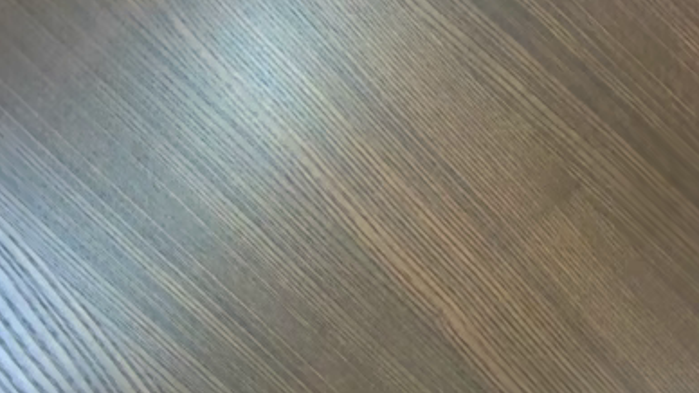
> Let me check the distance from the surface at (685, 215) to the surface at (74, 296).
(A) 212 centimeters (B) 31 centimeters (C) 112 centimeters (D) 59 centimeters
(B)
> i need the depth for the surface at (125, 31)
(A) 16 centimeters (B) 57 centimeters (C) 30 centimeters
(C)
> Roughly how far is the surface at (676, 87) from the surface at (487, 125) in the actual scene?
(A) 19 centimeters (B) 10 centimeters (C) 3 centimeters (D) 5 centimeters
(B)
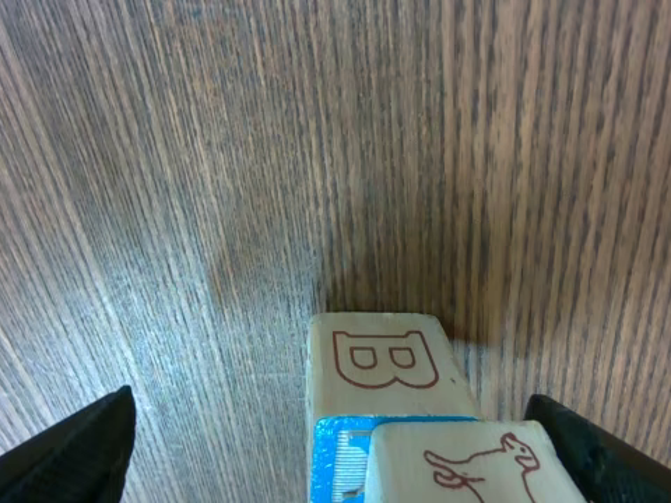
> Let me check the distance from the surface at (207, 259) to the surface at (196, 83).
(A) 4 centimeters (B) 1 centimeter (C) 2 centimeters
(A)
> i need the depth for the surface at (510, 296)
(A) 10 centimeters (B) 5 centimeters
(A)
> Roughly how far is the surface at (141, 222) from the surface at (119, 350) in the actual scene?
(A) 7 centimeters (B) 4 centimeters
(B)
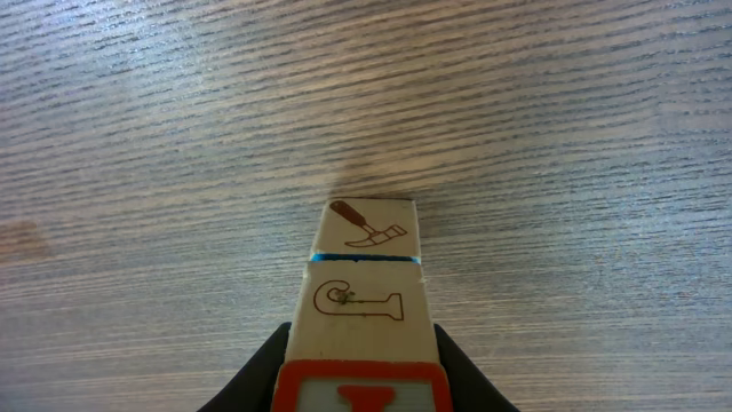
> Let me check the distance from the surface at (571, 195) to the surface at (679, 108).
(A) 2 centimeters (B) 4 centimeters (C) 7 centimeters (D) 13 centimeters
(B)
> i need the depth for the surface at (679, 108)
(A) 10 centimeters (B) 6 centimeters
(A)
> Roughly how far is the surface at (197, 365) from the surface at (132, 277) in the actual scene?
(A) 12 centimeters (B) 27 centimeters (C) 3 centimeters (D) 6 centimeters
(D)
